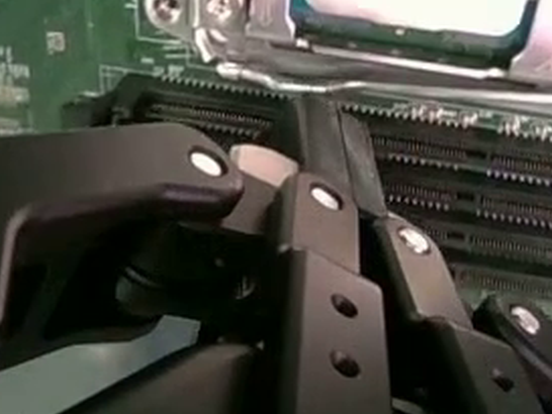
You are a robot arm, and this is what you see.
Prompt: The spot at pixel 170,118: more than 10 inches from the lens or not?
Response: no

Prompt: In terms of distance to the camera, which is greater: the spot at pixel 369,198 or the spot at pixel 199,31? Tell me briefly.
Response: I'd go with the spot at pixel 199,31.

Prompt: Which of the two, the spot at pixel 318,128 or the spot at pixel 457,249, is further from the camera? Tell me briefly.
Response: The spot at pixel 457,249 is the farther one.

